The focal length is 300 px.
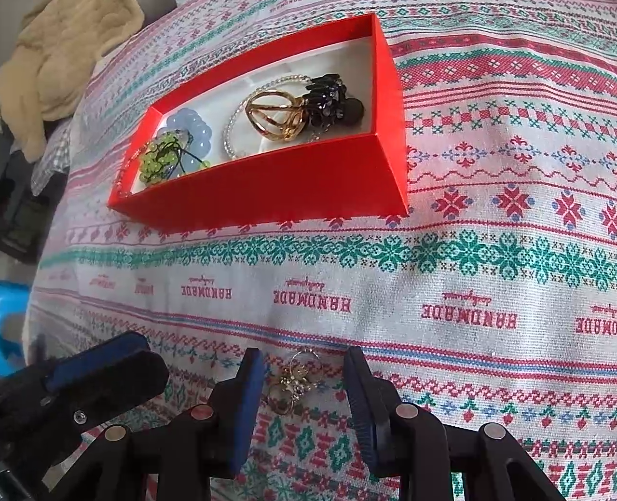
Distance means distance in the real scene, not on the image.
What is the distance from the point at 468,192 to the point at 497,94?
6.8 cm

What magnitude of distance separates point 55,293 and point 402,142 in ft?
1.408

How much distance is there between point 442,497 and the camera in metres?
0.041

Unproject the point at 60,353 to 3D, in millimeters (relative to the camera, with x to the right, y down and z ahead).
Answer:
(-284, 108, 236)

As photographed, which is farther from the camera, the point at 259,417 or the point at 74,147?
the point at 74,147

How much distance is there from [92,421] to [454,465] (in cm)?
11.5

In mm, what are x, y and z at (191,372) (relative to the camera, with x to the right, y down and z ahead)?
(-68, 69, 153)

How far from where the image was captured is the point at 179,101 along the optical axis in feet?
0.617

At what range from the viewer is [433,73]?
0.483 feet

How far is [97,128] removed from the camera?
0.408m

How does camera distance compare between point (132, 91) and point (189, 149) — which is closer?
point (189, 149)

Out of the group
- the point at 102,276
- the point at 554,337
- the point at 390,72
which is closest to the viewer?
the point at 554,337

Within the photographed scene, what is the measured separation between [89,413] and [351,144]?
0.128 meters

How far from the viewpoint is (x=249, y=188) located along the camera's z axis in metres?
0.131

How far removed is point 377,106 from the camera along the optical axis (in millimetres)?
89

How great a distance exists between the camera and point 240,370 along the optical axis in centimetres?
9.6

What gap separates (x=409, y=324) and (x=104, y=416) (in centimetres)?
12.2

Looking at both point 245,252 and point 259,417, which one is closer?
point 259,417

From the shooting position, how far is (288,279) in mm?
139

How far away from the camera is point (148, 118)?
19.0 centimetres

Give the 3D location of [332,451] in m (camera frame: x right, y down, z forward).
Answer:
(0.010, 0.084, 0.104)

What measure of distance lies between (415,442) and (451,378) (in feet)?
0.163

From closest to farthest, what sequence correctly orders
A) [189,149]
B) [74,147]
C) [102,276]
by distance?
[189,149] → [102,276] → [74,147]
